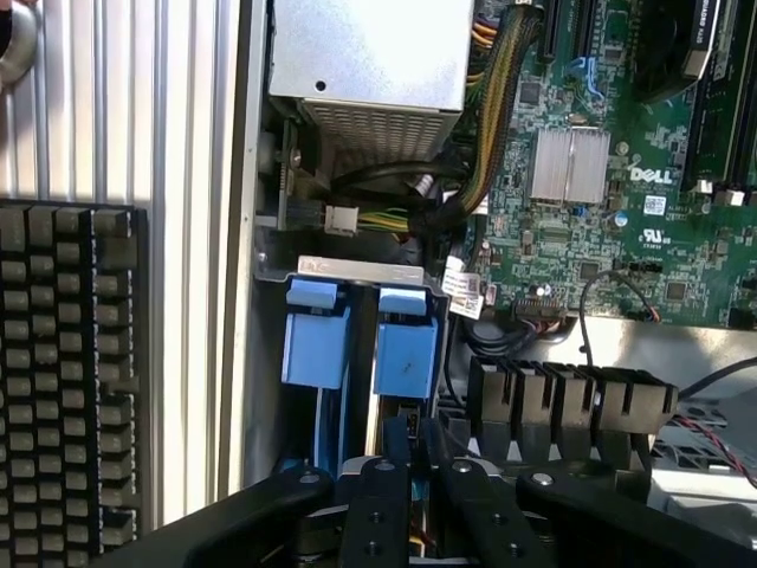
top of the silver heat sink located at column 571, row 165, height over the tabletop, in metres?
0.024 m
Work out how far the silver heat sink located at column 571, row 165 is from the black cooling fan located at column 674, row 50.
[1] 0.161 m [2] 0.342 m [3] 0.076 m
3
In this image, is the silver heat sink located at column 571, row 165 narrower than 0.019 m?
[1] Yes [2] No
2
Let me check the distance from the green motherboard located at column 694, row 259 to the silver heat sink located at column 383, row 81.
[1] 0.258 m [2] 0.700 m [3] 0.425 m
1
